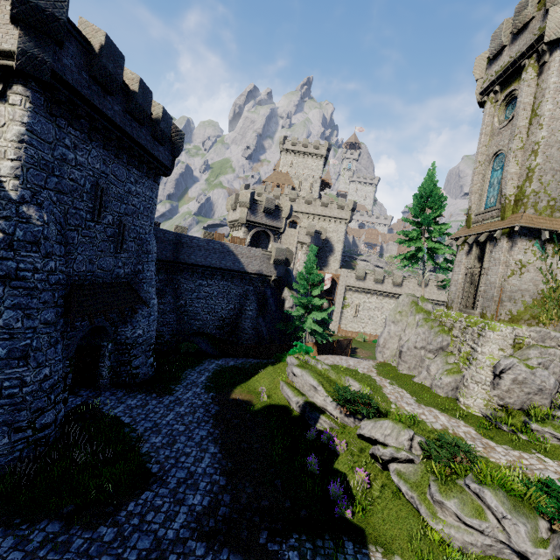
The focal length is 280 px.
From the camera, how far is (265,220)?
33.7m

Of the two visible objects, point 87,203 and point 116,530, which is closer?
point 116,530

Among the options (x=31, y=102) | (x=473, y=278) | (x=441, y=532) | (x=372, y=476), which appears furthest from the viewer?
(x=473, y=278)

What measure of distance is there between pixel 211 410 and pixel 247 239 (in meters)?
21.2

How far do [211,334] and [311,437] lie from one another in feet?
54.3

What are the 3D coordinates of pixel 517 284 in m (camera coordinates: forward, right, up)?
(16.44, 13.95, -0.28)

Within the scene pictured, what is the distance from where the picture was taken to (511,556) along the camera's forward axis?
8570mm

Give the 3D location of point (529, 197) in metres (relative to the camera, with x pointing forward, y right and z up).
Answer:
(16.30, 14.54, 4.81)

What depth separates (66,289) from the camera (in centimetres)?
1268

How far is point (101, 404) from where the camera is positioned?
15062 mm

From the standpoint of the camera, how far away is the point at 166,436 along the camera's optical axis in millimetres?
13234

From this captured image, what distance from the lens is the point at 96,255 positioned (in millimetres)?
14297

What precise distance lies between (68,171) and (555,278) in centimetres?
2575

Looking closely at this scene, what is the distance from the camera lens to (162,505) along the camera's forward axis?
961 cm

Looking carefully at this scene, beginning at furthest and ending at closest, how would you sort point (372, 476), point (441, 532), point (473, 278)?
point (473, 278)
point (372, 476)
point (441, 532)

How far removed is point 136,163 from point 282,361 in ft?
56.0

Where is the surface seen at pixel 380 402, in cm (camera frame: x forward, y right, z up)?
(1442, 516, -629)

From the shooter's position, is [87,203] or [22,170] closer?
[22,170]

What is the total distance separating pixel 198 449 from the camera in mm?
12625

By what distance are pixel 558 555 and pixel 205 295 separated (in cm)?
2572

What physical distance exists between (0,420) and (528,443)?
70.1ft

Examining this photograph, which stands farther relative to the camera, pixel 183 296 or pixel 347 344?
pixel 347 344

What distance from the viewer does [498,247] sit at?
1745cm
